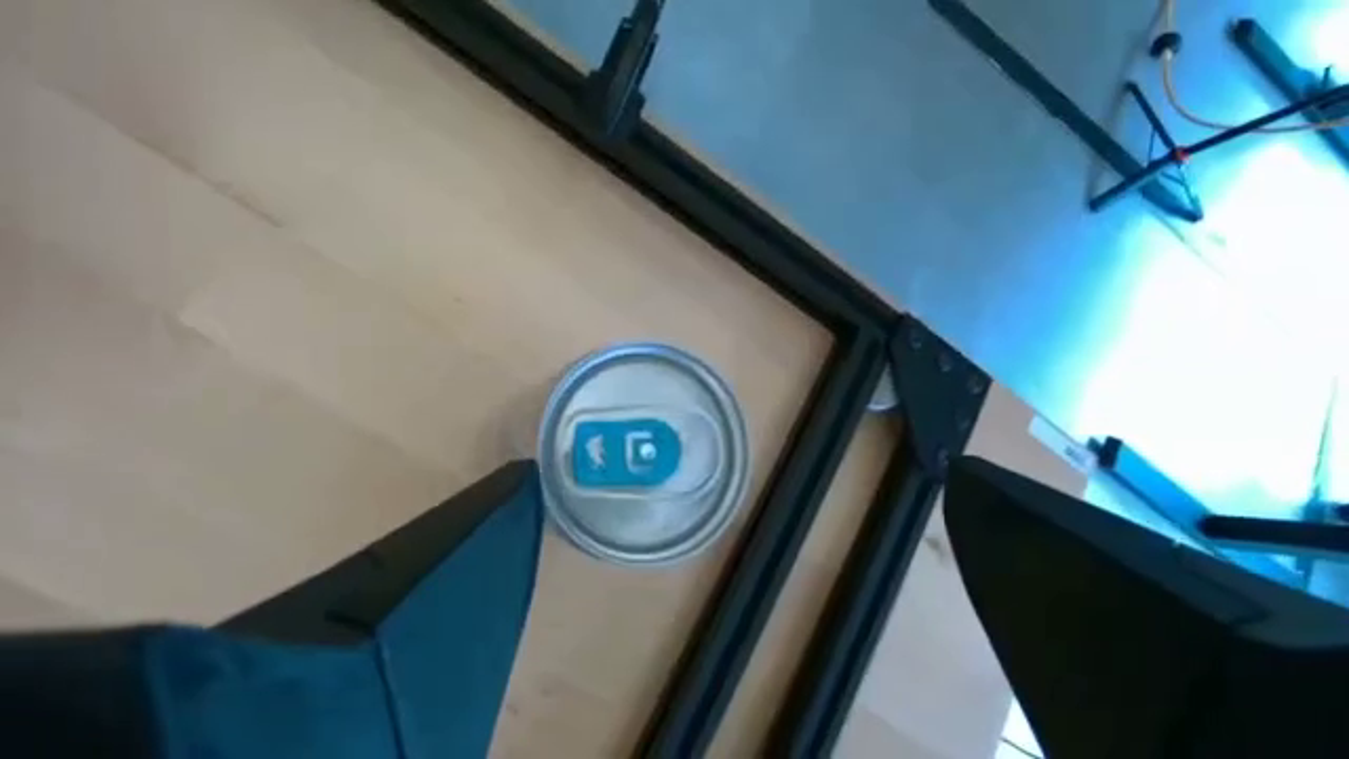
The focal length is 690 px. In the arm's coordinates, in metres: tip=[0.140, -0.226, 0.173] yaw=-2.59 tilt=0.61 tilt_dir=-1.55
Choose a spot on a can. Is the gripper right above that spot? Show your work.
Can: pixel (643, 441)
Going straight down, the gripper lands at: (641, 491)
Offset right in the picture ≈ 0.000 m
Offset up in the picture ≈ 0.012 m
Picture right, in the arm's axes = (cos(yaw), sin(yaw)) = (cos(-2.59), sin(-2.59)) = (-0.852, -0.524)
Picture up, in the arm's axes = (-sin(yaw), cos(yaw)) = (0.524, -0.852)
Move = offset right × picture right + offset up × picture up = 0.000 × (-0.852, -0.524) + 0.012 × (0.524, -0.852) = (0.006, -0.010) m
Target = tip + move = (0.140, -0.226) + (0.006, -0.010) = (0.146, -0.236) m
Distance to move = √(0.006² + (-0.010)²) = 0.012 m
Lined up (within 0.02 m)? 0.012 < 0.02, so yes
